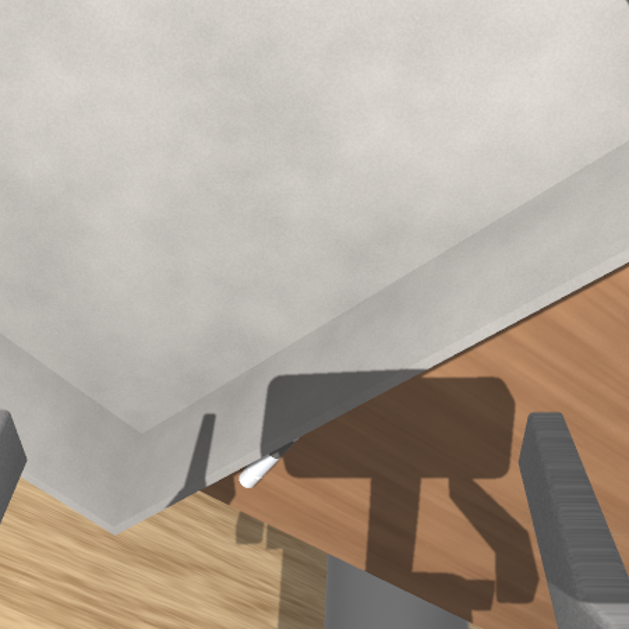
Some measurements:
left or right from the jaws to the tray seen at (264, 138): Left.
the surface at (371, 27) left/right from fingers: Right 0.02 metres.
jaw tip to the surface at (546, 373) distance: 0.21 metres.
